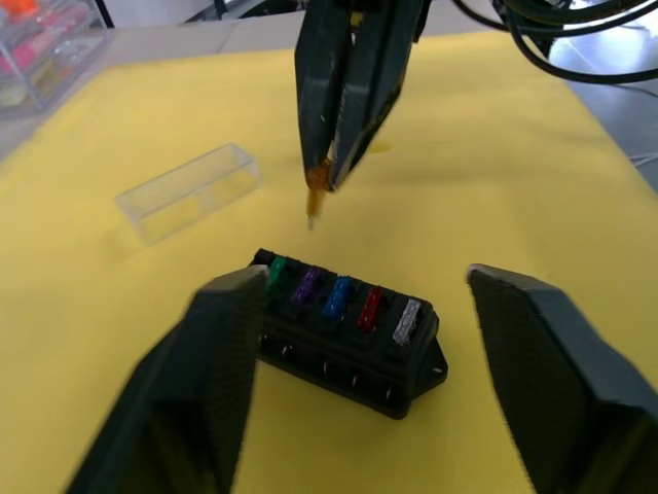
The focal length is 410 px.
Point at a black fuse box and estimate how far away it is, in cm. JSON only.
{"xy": [360, 339], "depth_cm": 15.8}
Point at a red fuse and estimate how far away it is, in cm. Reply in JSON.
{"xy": [366, 319], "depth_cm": 15.9}
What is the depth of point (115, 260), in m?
0.245
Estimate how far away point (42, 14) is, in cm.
49.8
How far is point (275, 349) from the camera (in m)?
0.181
